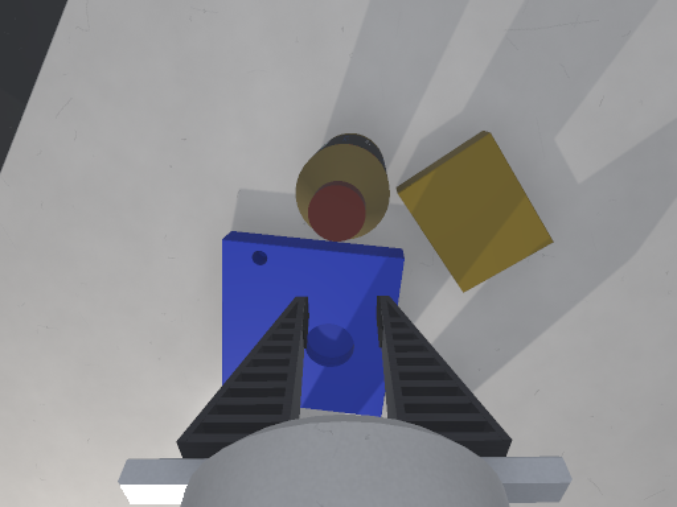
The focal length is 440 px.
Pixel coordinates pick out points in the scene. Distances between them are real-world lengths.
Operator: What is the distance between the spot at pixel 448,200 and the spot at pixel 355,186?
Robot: 0.143 meters
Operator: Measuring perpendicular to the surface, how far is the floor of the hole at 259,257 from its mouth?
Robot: 0.021 meters
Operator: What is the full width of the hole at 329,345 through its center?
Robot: 0.046 meters
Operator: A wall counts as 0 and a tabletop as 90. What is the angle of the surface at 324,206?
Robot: 90°
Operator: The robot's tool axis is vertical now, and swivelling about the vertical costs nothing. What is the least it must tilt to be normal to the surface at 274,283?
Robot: 0°
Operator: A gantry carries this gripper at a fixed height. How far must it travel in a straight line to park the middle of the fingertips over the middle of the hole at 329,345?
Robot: 0.150 meters
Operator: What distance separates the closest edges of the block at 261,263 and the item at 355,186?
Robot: 0.038 meters
